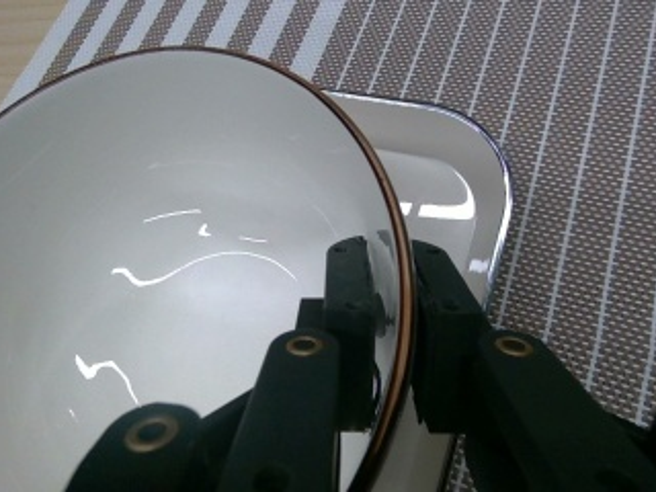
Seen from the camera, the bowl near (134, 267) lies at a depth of 13 cm.
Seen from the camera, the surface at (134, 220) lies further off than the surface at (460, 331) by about 5 cm.
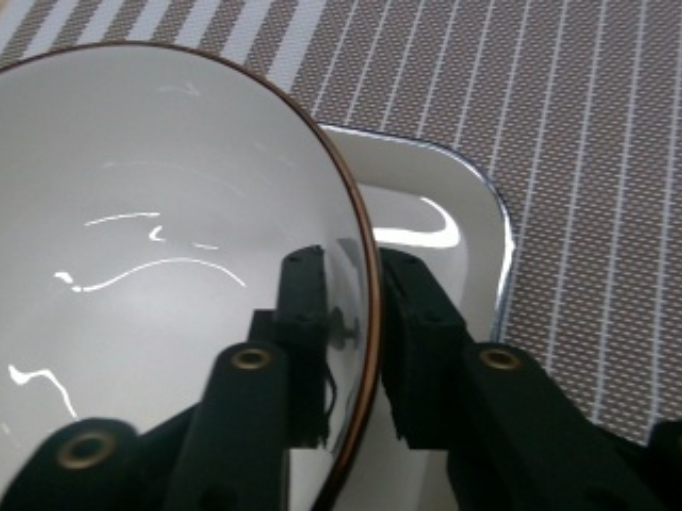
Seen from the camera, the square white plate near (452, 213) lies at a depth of 14 cm.
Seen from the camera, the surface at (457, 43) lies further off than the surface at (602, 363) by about 4 cm.
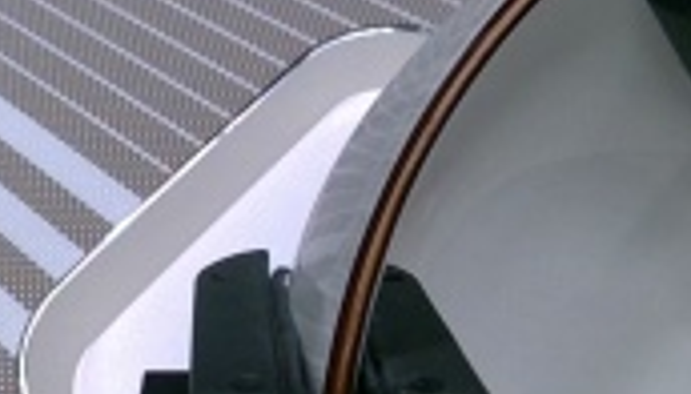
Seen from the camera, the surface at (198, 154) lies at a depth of 23 cm.
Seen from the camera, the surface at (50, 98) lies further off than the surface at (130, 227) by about 5 cm.
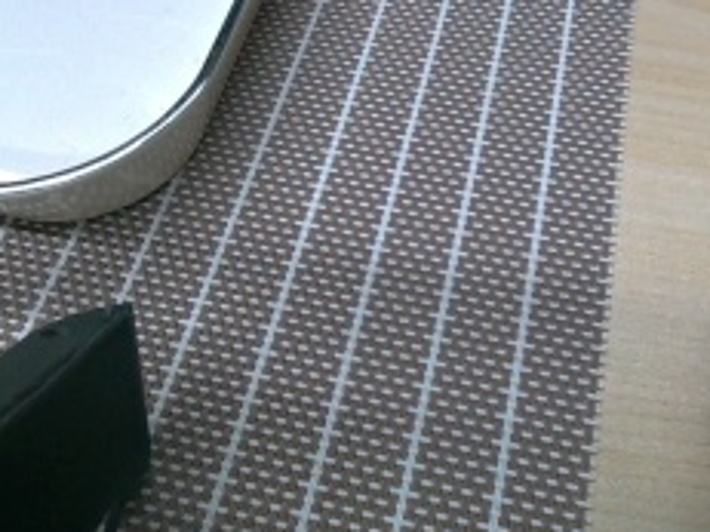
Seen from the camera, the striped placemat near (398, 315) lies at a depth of 10 cm.
